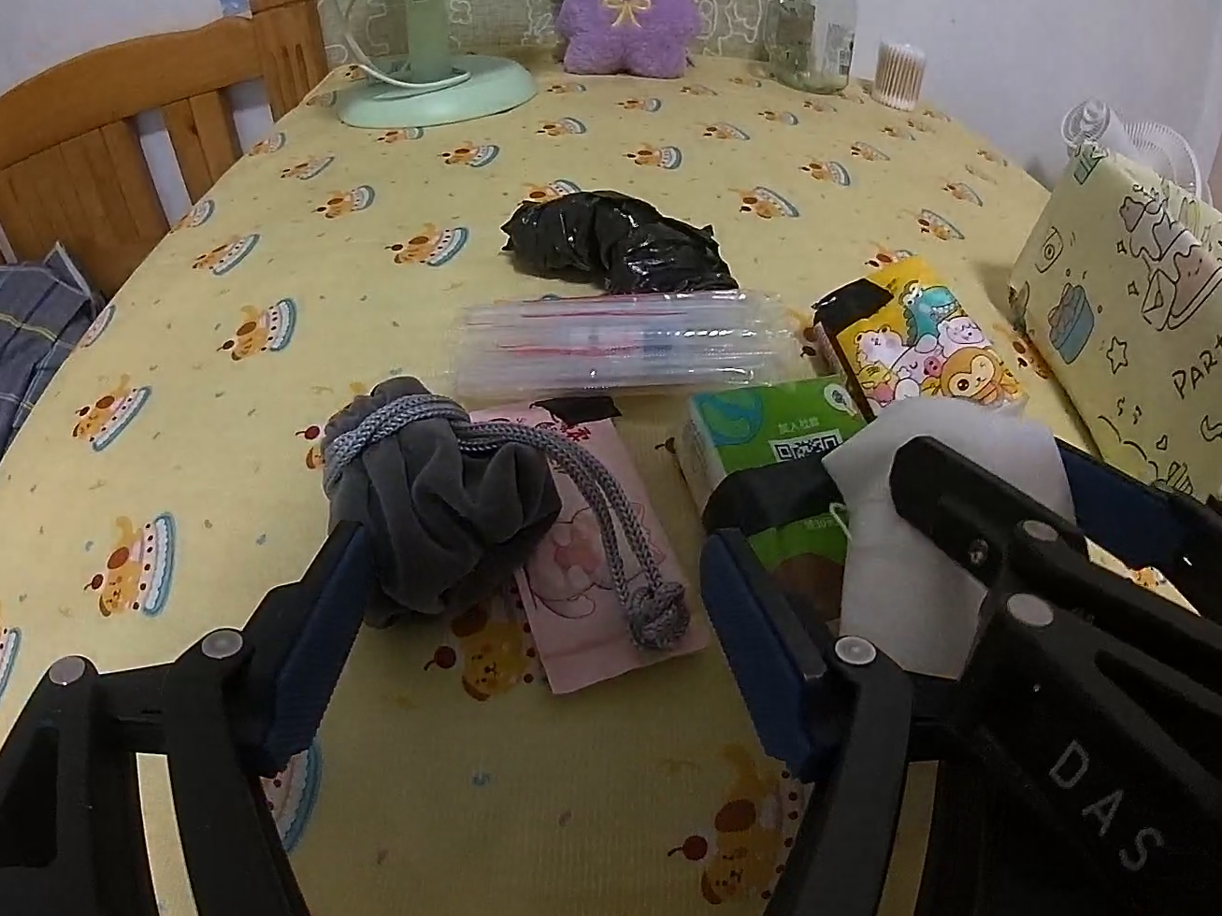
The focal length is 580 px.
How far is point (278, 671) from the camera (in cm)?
6.9
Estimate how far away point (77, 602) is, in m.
0.13
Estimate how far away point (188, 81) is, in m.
0.54
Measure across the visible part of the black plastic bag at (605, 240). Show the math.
Physical size ≈ 8.9 cm
Edge pixels: (508, 217), (729, 270)
Apparent size = √((729 − 508)² + (270 − 217)²) = 227 px
